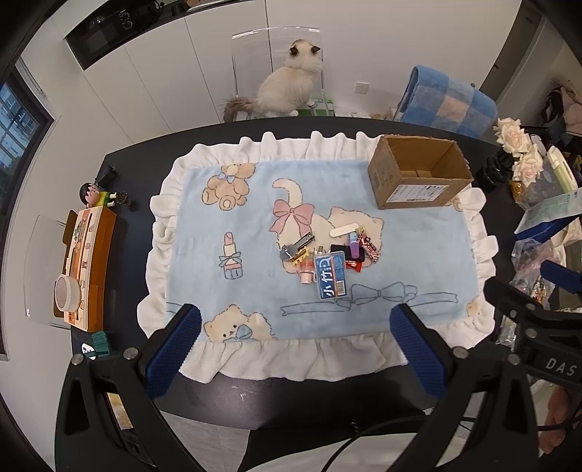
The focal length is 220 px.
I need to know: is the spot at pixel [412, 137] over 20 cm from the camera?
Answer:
yes
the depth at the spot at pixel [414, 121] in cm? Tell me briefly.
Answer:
It's 72.7 cm away.
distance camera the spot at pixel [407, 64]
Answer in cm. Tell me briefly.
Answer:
That's 90.6 cm.
